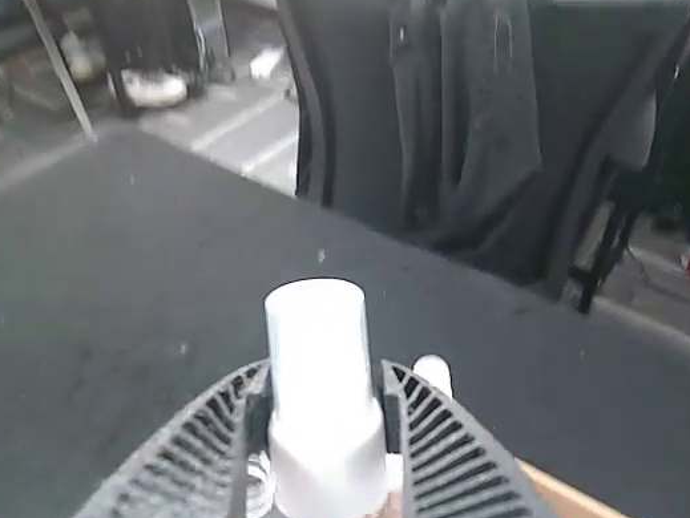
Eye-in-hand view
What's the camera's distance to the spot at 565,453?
Somewhere near 40.1 cm.
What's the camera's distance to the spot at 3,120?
Somewhere near 199.9 cm.
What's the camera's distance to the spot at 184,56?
Somewhere near 206.8 cm.
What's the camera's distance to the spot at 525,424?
Somewhere near 41.8 cm.
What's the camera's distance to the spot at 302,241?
Somewhere near 55.9 cm.
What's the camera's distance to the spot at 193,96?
Somewhere near 210.0 cm.
